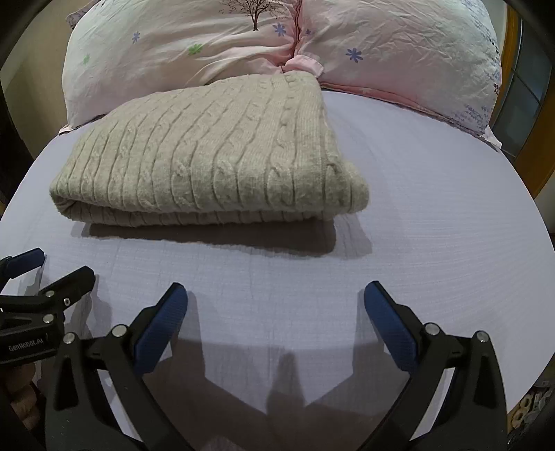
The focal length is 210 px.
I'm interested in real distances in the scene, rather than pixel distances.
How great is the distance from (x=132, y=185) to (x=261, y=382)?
133 millimetres

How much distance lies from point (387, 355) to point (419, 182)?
0.490ft

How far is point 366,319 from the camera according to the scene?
0.101 meters

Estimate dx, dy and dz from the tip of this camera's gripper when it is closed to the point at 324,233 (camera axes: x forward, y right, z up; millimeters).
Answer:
(3, 30, 33)

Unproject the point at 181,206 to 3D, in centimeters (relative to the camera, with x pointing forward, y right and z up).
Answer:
(11.3, -5.4, 1.2)

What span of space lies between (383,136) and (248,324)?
0.729ft

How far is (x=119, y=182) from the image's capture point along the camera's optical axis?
0.109 meters

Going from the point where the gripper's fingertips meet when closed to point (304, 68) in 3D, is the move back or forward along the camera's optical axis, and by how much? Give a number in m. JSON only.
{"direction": "forward", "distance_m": 0.107}

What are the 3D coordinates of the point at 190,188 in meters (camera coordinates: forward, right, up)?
(0.106, -0.046, 0.021)

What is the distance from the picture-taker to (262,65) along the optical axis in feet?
0.782

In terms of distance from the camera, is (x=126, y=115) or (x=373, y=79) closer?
(x=126, y=115)

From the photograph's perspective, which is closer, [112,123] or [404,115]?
[112,123]

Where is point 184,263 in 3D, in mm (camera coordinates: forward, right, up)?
(122, -57, -22)

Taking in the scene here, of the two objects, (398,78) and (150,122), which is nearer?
(150,122)

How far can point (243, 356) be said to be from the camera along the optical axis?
93mm

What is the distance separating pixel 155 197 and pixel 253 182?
0.199 ft

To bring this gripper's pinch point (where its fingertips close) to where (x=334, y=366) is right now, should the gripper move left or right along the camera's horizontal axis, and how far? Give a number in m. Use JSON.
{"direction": "right", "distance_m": 0.029}

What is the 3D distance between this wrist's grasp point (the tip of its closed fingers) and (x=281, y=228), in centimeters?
3.6

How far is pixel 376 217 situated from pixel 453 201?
98 mm

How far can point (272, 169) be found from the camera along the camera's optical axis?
9.7 cm

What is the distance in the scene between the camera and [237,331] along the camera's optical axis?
10.0 cm

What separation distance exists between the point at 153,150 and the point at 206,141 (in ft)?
0.125

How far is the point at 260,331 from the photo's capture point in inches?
3.97

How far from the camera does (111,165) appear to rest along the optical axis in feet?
0.374

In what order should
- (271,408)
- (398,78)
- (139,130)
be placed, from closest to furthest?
(271,408) → (139,130) → (398,78)

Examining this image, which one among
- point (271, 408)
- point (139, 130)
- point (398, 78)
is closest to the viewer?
point (271, 408)

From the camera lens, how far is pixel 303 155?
98mm
